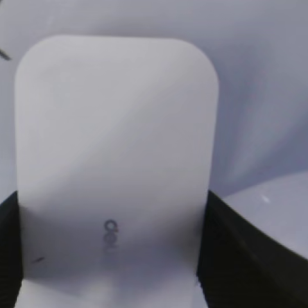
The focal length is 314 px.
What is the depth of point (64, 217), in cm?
10.3
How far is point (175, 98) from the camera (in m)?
0.097
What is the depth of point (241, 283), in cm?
7.7
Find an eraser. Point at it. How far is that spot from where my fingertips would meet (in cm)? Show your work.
Where the fingertips would meet: at (109, 208), depth: about 12.1 cm
Eraser: at (114, 147), depth: about 9.9 cm
Ahead = object depth - fingertip depth = 9.9 - 12.1 = -2.2 cm
Right of the fingertips: about 0.2 cm
Down from the fingertips: about -2.4 cm
Total distance = sqrt(ahead^2 + right^2 + down^2) = sqrt((-2.2)^2 + 0.2^2 + (-2.4)^2) = 3.3 cm
